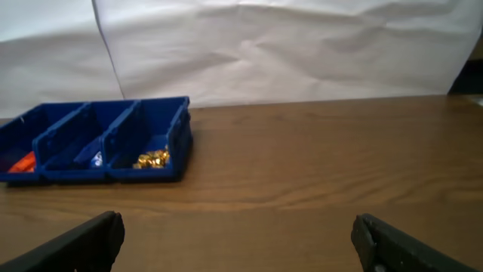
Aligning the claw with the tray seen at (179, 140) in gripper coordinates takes 103 millimetres left and 118 millimetres down.
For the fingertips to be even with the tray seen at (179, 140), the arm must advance 275 millimetres.
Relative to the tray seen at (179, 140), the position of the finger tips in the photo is lower.
